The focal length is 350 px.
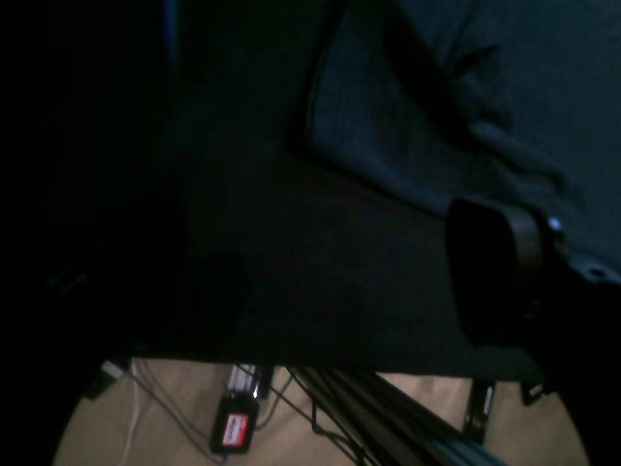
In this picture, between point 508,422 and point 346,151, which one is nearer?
point 346,151

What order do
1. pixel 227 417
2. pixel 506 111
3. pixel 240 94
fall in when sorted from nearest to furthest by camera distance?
1. pixel 240 94
2. pixel 506 111
3. pixel 227 417

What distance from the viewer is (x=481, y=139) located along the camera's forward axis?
0.853ft

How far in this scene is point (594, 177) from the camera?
338 millimetres

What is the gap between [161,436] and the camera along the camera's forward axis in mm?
825

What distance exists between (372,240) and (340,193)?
0.038 metres

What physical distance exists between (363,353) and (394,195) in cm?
10.7

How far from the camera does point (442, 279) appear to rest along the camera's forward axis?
256mm

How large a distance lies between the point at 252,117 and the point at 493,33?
0.215m

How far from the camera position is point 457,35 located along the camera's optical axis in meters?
0.258

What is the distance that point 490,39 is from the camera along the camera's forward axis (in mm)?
272

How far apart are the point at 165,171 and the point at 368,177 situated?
118 millimetres

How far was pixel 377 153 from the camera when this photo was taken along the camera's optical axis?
8.93 inches

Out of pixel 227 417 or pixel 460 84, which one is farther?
pixel 227 417

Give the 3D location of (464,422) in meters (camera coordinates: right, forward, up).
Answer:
(0.540, 1.202, -0.666)

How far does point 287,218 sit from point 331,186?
35 mm

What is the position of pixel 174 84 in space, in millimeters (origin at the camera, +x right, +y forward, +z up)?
(-68, 180, 75)

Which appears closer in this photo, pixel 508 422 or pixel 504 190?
pixel 504 190

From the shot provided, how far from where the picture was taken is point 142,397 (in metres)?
0.804

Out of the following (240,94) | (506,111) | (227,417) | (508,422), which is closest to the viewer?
(240,94)

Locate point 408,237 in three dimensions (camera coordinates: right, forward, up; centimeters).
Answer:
(6.8, 24.1, -0.3)

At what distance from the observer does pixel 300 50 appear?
0.205 m

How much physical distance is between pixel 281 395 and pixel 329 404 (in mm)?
545
